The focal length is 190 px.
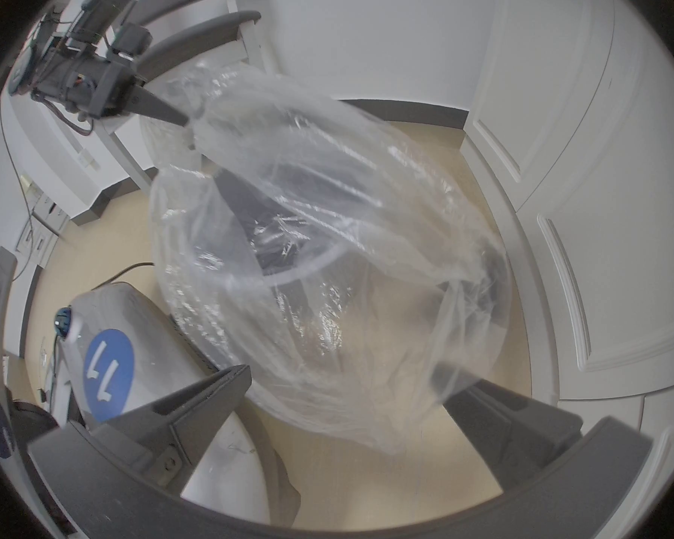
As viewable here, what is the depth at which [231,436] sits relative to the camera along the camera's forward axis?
0.109 m

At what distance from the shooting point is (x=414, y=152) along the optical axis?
57.2 centimetres

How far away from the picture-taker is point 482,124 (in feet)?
1.323

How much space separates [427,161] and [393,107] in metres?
0.330

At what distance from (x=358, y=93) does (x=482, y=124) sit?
1.572 feet

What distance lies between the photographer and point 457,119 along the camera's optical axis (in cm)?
62.5

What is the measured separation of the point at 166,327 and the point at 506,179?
690 mm

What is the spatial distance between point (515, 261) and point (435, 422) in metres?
0.396

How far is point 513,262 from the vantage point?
1.201 ft

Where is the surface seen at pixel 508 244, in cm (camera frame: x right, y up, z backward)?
(43.1, 6.3, -38.7)

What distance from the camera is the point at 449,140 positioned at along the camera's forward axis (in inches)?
24.45

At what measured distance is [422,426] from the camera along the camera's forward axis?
26.5 cm

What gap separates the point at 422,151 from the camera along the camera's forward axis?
585mm

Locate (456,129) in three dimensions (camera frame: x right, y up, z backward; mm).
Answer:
(535, 629, -664)

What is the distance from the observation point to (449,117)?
62.3cm

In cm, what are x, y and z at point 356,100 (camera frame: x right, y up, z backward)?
(8.0, 68.2, -62.6)
